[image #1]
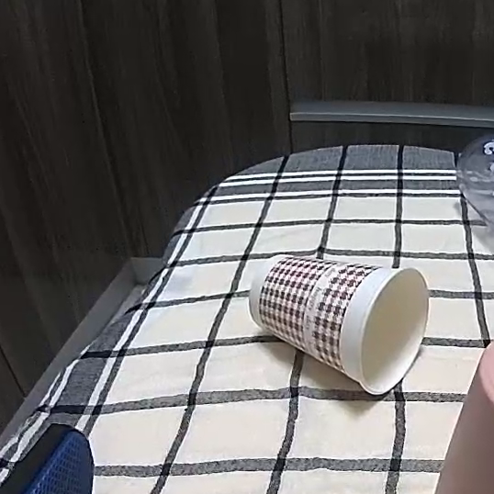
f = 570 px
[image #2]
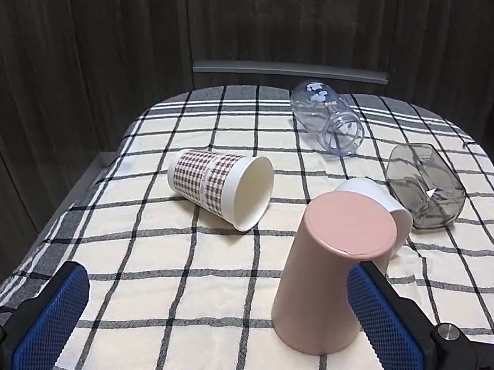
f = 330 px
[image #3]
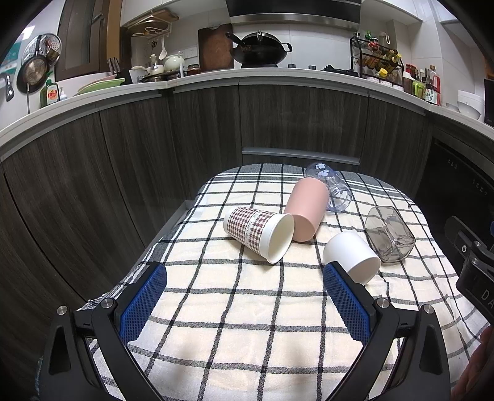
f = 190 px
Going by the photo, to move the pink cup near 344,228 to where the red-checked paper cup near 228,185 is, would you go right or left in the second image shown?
Left

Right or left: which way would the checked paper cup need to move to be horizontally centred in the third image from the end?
Left

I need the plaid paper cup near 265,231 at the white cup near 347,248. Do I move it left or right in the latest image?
Right

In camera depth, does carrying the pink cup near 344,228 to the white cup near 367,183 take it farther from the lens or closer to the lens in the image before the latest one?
Farther

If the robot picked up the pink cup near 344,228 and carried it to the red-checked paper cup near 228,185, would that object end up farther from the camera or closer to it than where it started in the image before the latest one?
Farther

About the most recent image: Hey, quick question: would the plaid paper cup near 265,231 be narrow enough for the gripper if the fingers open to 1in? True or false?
False

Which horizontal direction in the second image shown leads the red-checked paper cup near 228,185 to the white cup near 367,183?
Right

